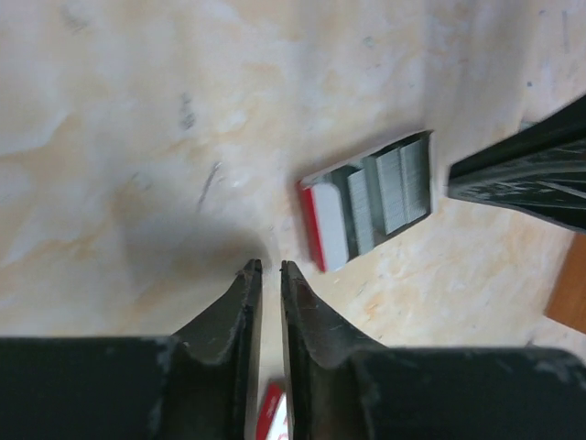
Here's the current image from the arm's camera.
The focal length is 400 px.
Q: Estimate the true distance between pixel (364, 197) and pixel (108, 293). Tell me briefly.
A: Estimated: 10.1 centimeters.
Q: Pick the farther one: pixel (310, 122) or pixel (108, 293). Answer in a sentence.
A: It would be pixel (310, 122).
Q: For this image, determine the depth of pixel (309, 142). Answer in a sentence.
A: The camera is 15.2 centimeters from pixel (309, 142).
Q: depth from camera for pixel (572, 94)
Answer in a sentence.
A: I'd estimate 25.4 centimeters.
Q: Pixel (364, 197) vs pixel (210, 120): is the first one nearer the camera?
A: Nope.
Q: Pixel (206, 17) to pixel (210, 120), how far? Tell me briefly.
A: Best guess: 3.1 centimeters.
